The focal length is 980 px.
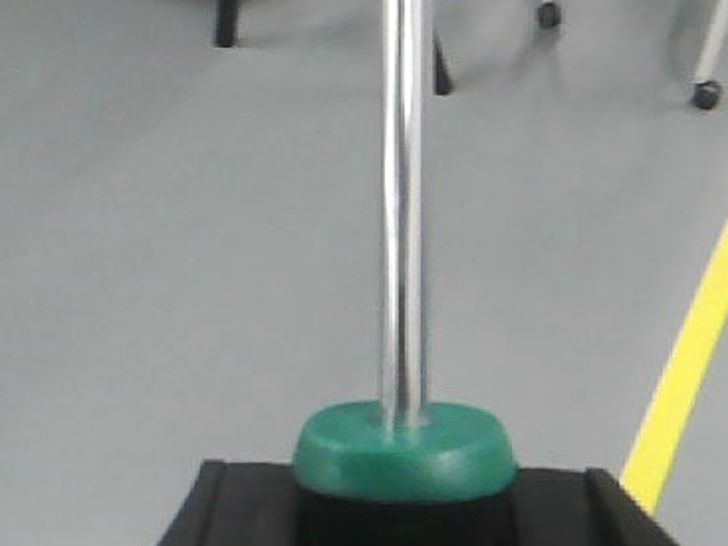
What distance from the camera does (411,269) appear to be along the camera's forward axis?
0.375ft

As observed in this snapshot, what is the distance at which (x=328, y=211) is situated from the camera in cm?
185.7

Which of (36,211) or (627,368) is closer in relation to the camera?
(627,368)

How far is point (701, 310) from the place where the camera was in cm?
159.5

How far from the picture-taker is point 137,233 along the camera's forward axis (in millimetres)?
1858

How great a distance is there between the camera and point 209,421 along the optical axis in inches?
60.16

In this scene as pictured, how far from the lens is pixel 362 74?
2.18 m

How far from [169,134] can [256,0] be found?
21.50 inches

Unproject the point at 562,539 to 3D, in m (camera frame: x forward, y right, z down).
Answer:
(0.104, 0.021, 0.028)

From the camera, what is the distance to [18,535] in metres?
1.42

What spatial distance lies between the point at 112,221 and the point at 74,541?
2.252ft

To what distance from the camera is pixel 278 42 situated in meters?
2.30

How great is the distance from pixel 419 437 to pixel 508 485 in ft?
0.04

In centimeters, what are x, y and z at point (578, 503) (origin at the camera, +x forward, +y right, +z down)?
(11.2, 2.5, 2.6)

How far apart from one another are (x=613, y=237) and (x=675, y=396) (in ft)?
1.19

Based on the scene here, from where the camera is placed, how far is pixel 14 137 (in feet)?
6.92

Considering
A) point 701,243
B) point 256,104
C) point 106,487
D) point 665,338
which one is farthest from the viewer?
point 256,104

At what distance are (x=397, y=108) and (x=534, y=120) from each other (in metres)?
1.94

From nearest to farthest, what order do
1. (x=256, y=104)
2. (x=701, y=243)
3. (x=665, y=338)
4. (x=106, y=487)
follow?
1. (x=106, y=487)
2. (x=665, y=338)
3. (x=701, y=243)
4. (x=256, y=104)

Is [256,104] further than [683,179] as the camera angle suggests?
Yes

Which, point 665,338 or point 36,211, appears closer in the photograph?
point 665,338

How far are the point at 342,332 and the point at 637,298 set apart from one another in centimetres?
49.6

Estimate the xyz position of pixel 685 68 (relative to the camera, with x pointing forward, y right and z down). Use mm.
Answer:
(2080, 686, -437)
